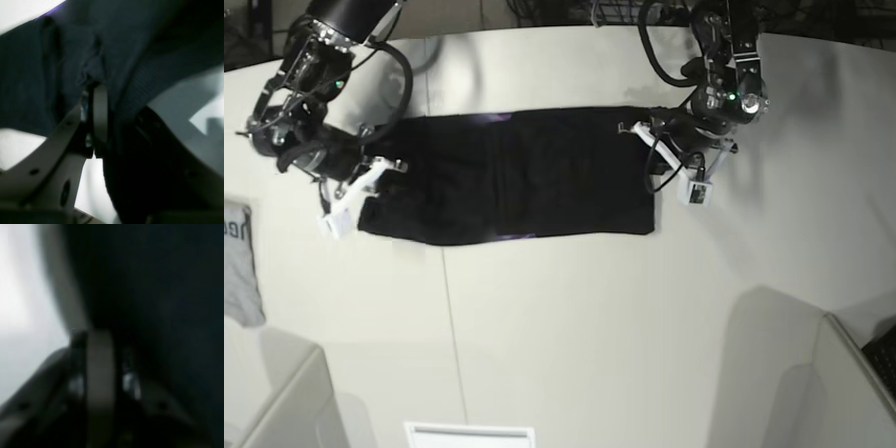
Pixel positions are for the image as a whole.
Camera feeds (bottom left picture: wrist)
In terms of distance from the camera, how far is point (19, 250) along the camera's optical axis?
4.91 inches

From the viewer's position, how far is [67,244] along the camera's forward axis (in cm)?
12.5

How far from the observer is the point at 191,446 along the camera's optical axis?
0.238ft

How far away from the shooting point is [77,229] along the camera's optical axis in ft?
0.407

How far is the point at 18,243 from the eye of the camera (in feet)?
0.409

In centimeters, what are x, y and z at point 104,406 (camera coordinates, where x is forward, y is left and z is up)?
(9.5, 0.2, -2.0)

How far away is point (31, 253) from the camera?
126 mm

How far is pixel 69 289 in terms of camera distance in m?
0.127

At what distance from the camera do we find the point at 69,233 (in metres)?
0.125

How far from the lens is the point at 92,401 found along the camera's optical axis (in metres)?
0.095
